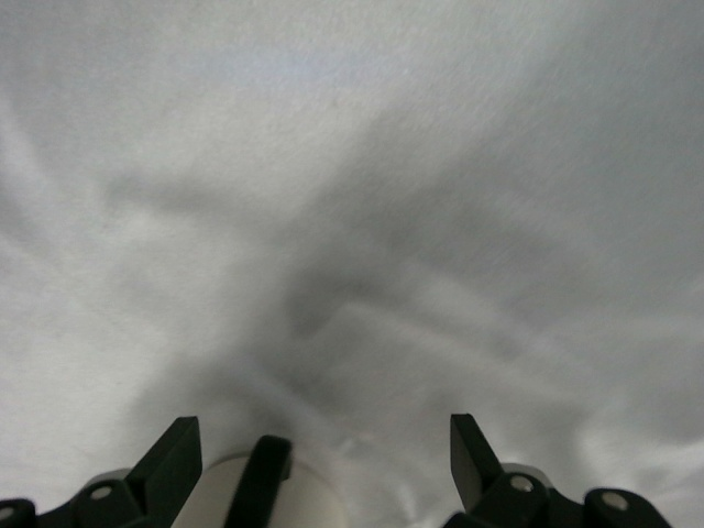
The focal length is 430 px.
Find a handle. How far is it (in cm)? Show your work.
Pixel: (256, 479)
Opposite edges: (241, 477), (278, 493)
Span in the image = sqrt((278 - 241)^2 + (493 - 477)^2) = 40 px
True span ≈ 2.0 cm
Distance = focal length * true span / span in the image = 430 * 2.0 / 40 = 21.5 cm
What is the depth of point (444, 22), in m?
0.141
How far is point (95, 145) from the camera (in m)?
0.173
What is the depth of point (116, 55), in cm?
15.8
